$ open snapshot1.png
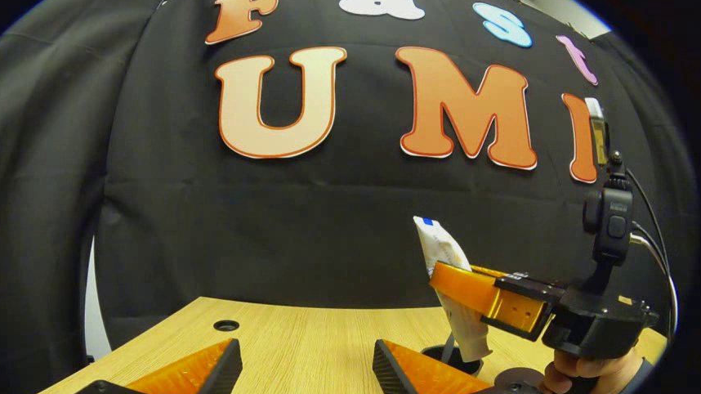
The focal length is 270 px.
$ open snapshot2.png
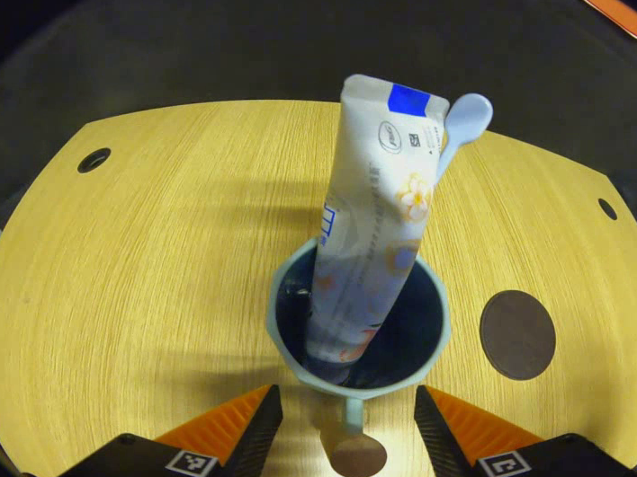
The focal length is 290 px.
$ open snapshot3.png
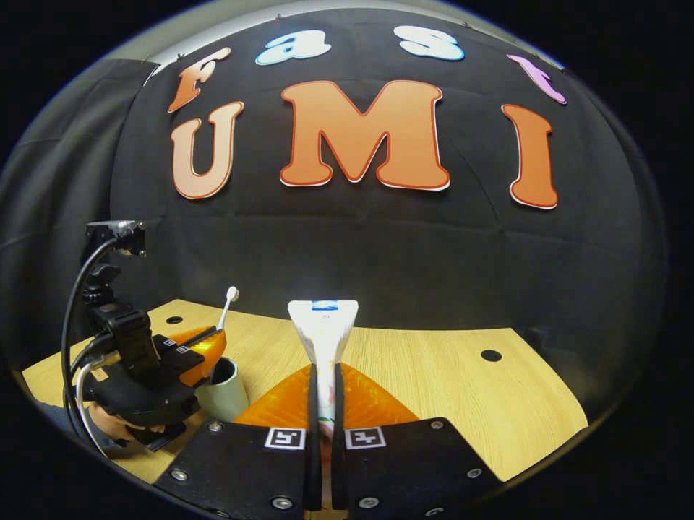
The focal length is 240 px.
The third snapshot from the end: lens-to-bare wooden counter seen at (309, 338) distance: 469 millimeters.
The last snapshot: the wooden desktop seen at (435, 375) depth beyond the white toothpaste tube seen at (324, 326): 230 millimeters.
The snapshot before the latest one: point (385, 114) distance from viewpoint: 87 millimeters.
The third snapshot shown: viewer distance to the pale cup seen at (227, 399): 218 millimeters.
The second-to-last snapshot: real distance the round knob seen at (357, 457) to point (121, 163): 449 millimeters.
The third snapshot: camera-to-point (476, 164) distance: 397 millimeters.
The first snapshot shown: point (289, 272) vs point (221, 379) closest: Point (221, 379).
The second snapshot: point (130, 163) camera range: 336 millimeters.
